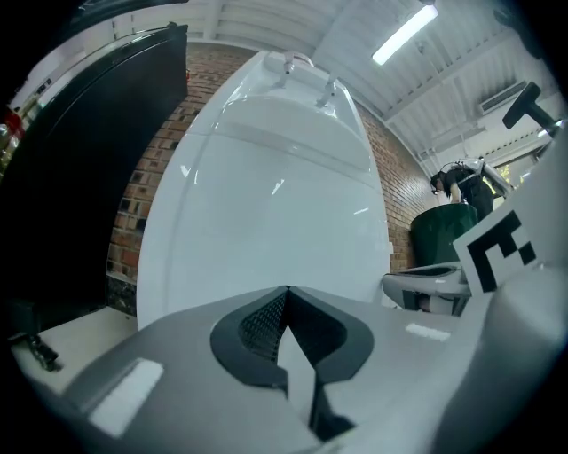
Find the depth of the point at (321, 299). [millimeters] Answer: 81 millimeters.
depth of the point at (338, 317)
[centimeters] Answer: 6.0 centimeters.
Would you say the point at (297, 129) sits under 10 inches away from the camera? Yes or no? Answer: Yes.
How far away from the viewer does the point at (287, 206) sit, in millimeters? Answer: 134 millimeters.
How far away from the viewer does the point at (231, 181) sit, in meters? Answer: 0.120 meters.
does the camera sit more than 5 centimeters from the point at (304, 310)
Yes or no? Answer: Yes.
